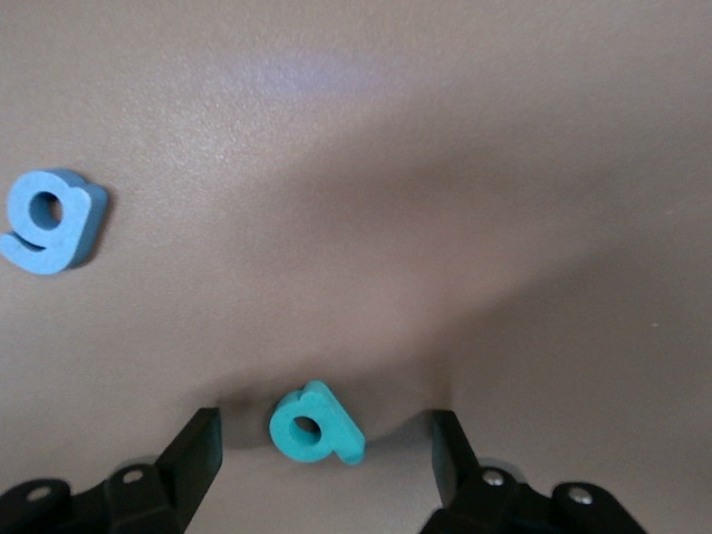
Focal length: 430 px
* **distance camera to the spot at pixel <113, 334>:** 0.149 m.
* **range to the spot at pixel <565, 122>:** 0.127 m.
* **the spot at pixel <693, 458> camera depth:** 0.150 m.
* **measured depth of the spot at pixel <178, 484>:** 0.116 m.
